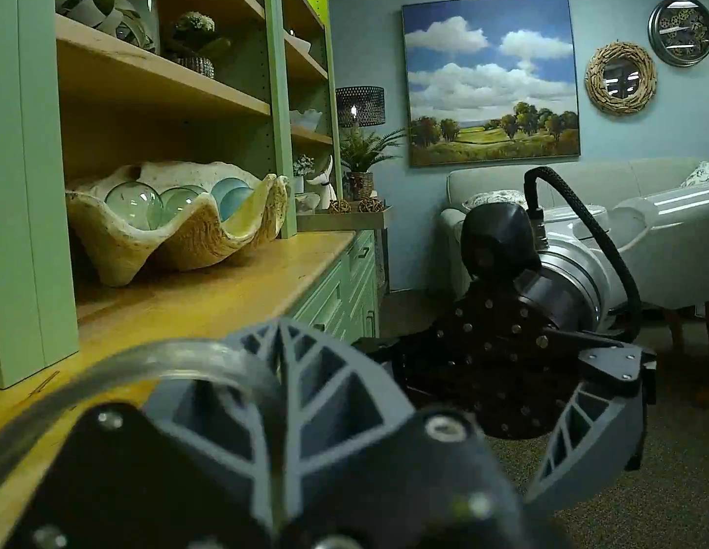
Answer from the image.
I want to know how far the point at <616, 132> is from the camera.

329 centimetres from the camera.

Need depth of the point at <453, 428> from the camera.

It's 8 centimetres away.

Find the depth of the point at <450, 170>.

Somewhere near 341 centimetres.

How far away from the viewer does the point at <190, 132> sit?

120 centimetres from the camera.

Tell me how far into the scene the point at <67, 103> sits, measured from the camera.

Close to 75 centimetres.

